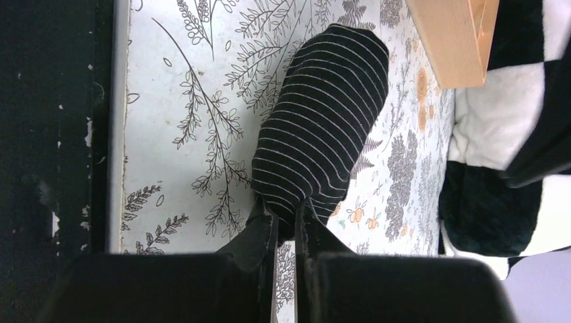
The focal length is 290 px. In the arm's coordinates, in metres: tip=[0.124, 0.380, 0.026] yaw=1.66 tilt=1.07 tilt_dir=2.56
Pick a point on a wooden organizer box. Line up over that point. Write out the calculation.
Wooden organizer box: at (454, 23)
Going straight down, the gripper lands at: (286, 200)
Offset right in the picture ≈ 0.247 m
Offset up in the picture ≈ 0.147 m
Picture right, in the arm's axes = (cos(yaw), sin(yaw)) = (cos(1.66), sin(1.66)) = (-0.089, 0.996)
Picture up, in the arm's axes = (-sin(yaw), cos(yaw)) = (-0.996, -0.089)
Move = offset right × picture right + offset up × picture up = 0.247 × (-0.089, 0.996) + 0.147 × (-0.996, -0.089) = (-0.168, 0.233) m
Target = tip + move = (0.124, 0.380) + (-0.168, 0.233) = (-0.044, 0.613) m
Distance to move = √((-0.168)² + 0.233²) = 0.287 m
Lined up before moving (within 0.02 m)? 0.287 ≥ 0.02, so no
